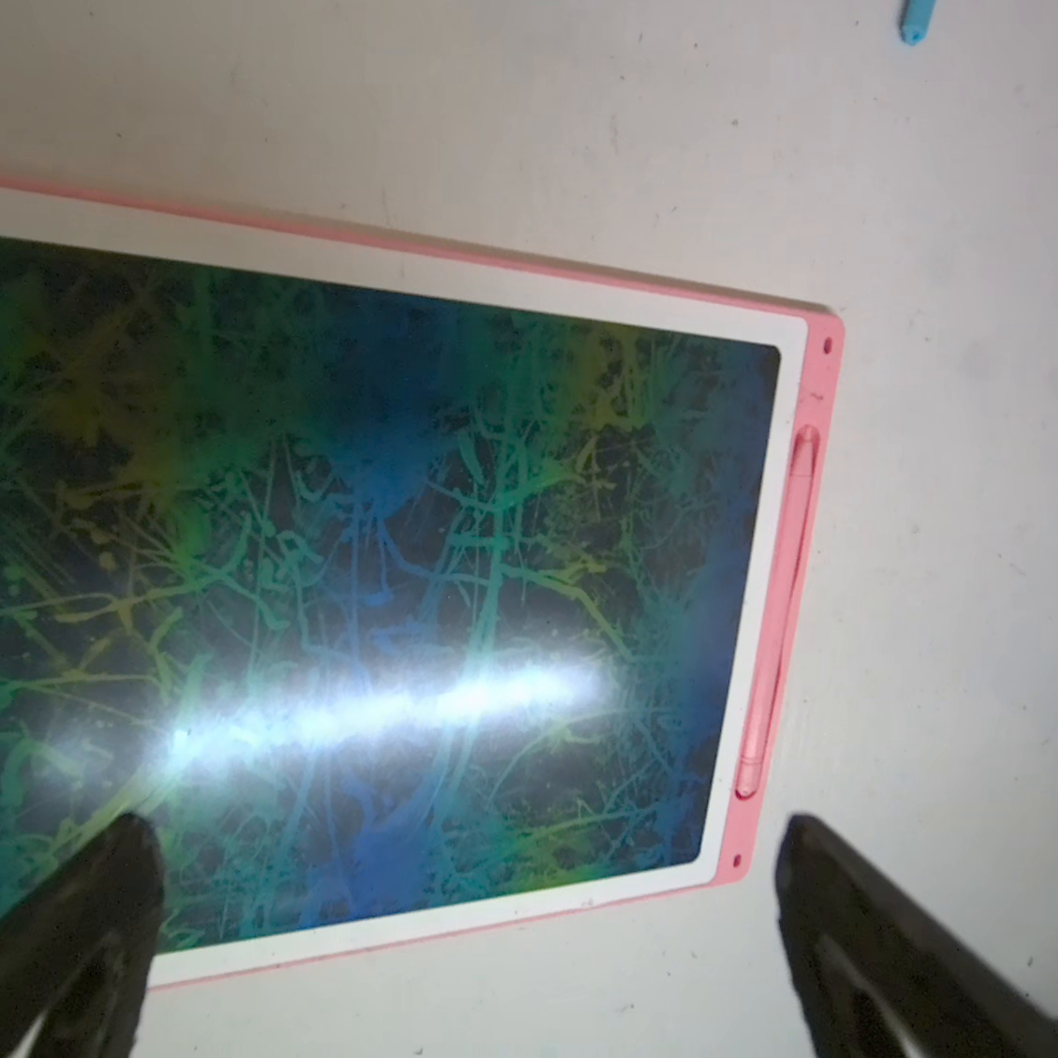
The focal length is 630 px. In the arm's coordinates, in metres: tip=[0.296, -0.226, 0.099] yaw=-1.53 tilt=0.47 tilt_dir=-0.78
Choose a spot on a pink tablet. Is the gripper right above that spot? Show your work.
Pink tablet: at (292, 567)
Going straight down, the gripper lands at: (362, 641)
Error right in the image ≈ -0.018 m
Error up in the image ≈ 0.021 m
Image right, in the arm's axes = (cos(yaw), sin(yaw)) = (cos(-1.53), sin(-1.53)) = (0.041, -0.999)
Image up, in the arm's axes = (-sin(yaw), cos(yaw)) = (0.999, 0.041)
Move = error right · image right + error up · image up = -0.018 · (0.041, -0.999) + 0.021 · (0.999, 0.041) = (0.020, 0.019) m
Target = tip + move = (0.296, -0.226) + (0.020, 0.019) = (0.316, -0.207) m
Distance to move = √(0.020² + 0.019²) = 0.028 m
Lined up (within 0.02 m)? 0.028 ≥ 0.02, so no
